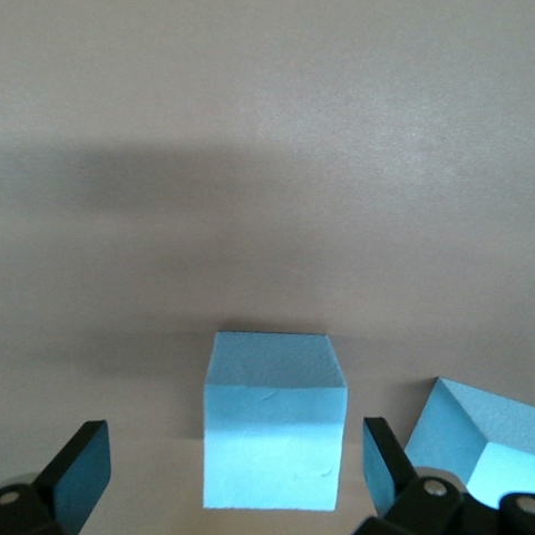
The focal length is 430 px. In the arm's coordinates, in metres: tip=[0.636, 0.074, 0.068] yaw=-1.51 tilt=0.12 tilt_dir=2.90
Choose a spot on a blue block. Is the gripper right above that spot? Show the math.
Blue block: at (273, 435)
Spot straight below the gripper: (239, 406)
Gap right in the image ≈ 0.014 m
Gap up in the image ≈ -0.013 m
Image right, in the arm's axes = (cos(yaw), sin(yaw)) = (cos(-1.51), sin(-1.51)) = (0.061, -0.998)
Image up, in the arm's axes = (-sin(yaw), cos(yaw)) = (0.998, 0.061)
Move = gap right × image right + gap up × image up = 0.014 × (0.061, -0.998) + (-0.013) × (0.998, 0.061) = (-0.012, -0.015) m
Target = tip + move = (0.636, 0.074) + (-0.012, -0.015) = (0.624, 0.059) m
Distance to move = √((-0.012)² + (-0.015)²) = 0.019 m
Lined up (within 0.02 m)? 0.019 < 0.02, so yes
